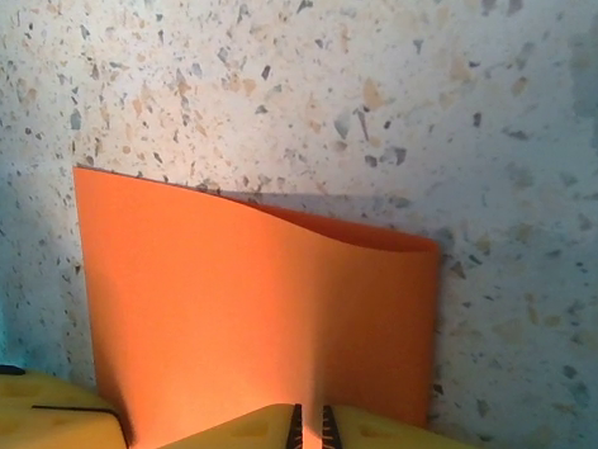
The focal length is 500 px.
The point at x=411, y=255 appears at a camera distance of 7 centimetres.
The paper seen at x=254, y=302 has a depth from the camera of 10 centimetres.
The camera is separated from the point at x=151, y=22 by 10 centimetres.
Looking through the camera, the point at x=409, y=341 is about 8 centimetres away.
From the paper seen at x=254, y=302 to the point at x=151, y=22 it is 6 centimetres.
